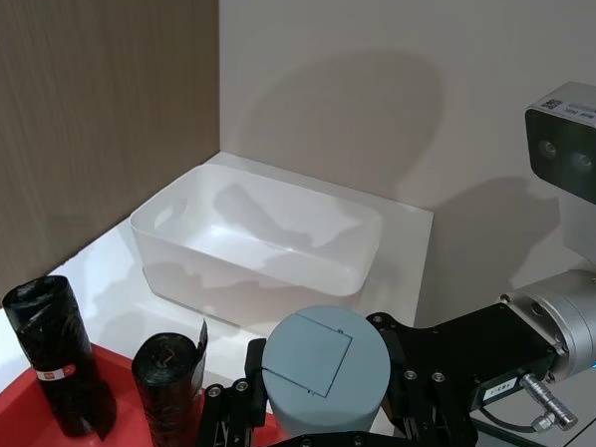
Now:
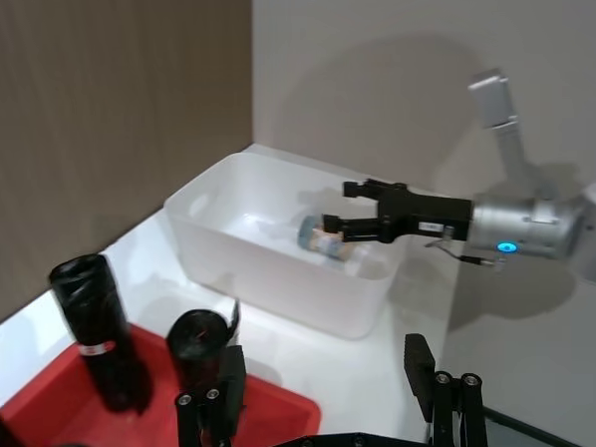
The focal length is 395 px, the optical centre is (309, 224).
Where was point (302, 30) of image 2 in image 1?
[270, 41]
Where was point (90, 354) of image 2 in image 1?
[48, 379]
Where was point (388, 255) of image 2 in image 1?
[354, 267]
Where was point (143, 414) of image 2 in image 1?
[105, 438]
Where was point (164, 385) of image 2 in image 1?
[130, 407]
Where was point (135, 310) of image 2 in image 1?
[96, 328]
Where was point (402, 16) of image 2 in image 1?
[368, 32]
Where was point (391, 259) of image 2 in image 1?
[357, 271]
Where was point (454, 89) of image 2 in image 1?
[418, 104]
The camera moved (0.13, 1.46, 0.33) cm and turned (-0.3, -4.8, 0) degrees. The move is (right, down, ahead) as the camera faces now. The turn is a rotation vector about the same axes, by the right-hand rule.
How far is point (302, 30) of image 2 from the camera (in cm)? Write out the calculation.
In image 1: (270, 41)
Lens distortion: small
Corrected for the turn = (270, 41) rotated by (0.3, 4.8, 0) degrees = (303, 39)
Shift in y = 39 - 30 = 9 px, too small to triangulate
Depth by eye ~ 72.1 cm
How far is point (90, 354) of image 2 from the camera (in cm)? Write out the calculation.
In image 1: (48, 379)
Lens distortion: small
Corrected for the turn = (48, 379) rotated by (0.3, 4.8, 0) degrees = (94, 369)
Shift in y = 369 - 354 = 15 px
Pixels from centre = 369 - 224 = 145 px
Depth = (focal length * move down - pixels from centre * move ahead) / shift = (395 * 1.46 - 145 * 0.33) / 15 = (576.7 - 47.85) / 15 = 528.85 / 15 = 35.3 cm
